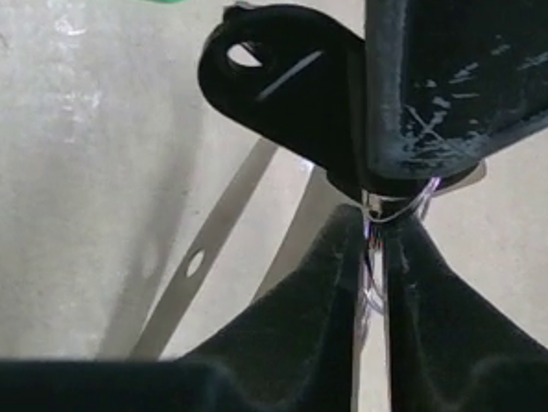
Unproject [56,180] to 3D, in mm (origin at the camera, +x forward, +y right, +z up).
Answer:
(215, -55, 7)

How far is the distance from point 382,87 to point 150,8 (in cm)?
15.5

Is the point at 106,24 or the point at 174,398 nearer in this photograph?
the point at 174,398

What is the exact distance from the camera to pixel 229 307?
238 mm

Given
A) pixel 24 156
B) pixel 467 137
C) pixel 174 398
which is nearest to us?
pixel 174 398

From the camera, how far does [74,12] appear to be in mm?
222

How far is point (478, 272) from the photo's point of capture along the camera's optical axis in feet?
0.983

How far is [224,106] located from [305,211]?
0.146 meters

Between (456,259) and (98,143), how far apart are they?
139 millimetres

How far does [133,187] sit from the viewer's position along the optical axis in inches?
8.90

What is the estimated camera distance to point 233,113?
0.376 ft

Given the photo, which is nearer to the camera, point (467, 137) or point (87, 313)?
point (467, 137)

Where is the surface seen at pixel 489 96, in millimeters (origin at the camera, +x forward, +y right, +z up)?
(98, 27, 14)

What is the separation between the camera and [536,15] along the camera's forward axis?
0.083 m

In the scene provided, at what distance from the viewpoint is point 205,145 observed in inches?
9.45

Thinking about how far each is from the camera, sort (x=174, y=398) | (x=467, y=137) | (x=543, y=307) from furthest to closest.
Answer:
(x=543, y=307)
(x=467, y=137)
(x=174, y=398)

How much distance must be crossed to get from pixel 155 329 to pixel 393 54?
15.3cm

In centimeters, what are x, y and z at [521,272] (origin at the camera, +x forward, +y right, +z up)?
(31.3, 9.9, -2.7)

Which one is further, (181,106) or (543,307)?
(543,307)

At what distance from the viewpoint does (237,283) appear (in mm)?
241

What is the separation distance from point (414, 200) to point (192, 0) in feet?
0.465

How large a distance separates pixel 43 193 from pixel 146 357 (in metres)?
0.051

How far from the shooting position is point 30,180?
211 millimetres
